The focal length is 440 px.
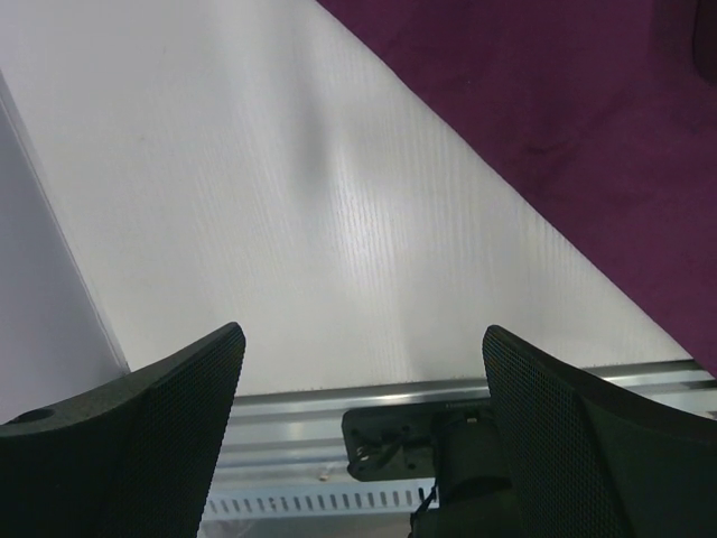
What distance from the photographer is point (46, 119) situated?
264 millimetres

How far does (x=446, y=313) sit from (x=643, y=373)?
6.03 inches

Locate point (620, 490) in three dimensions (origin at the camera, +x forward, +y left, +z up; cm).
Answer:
(6.9, -4.1, -3.5)

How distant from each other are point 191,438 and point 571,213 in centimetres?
24.8

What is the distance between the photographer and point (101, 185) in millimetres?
280

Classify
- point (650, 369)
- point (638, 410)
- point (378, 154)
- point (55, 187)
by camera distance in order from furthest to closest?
point (650, 369) > point (55, 187) > point (378, 154) > point (638, 410)

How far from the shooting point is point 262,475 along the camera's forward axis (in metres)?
0.38

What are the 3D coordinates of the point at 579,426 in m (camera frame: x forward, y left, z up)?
(0.082, -0.040, -0.029)

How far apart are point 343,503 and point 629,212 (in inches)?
12.79

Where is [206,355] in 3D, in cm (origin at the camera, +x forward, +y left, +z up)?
(11.4, 4.2, -2.2)

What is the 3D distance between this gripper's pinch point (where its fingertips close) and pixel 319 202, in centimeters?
14.5

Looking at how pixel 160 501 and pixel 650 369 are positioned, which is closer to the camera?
pixel 160 501

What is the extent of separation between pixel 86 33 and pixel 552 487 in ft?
1.00

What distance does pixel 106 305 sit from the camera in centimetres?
32.0

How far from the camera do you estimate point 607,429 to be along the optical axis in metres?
0.07

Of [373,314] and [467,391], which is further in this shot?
[467,391]

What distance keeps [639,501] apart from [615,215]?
0.24m

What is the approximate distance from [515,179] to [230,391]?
0.674 feet

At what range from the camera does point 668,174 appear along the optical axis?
0.837 ft

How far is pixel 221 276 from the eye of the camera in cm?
30.3

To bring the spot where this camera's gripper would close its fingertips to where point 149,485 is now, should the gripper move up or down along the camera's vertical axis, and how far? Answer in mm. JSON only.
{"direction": "down", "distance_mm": 21}

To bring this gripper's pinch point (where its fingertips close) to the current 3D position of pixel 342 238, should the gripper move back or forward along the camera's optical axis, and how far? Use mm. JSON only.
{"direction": "forward", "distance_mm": 136}

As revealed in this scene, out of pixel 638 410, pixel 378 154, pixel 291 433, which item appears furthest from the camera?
pixel 291 433

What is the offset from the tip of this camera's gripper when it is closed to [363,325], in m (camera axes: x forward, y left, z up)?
(0.164, 0.001, -0.018)

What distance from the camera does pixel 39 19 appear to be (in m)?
0.24

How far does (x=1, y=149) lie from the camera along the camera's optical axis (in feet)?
0.89

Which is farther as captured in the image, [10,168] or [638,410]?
[10,168]
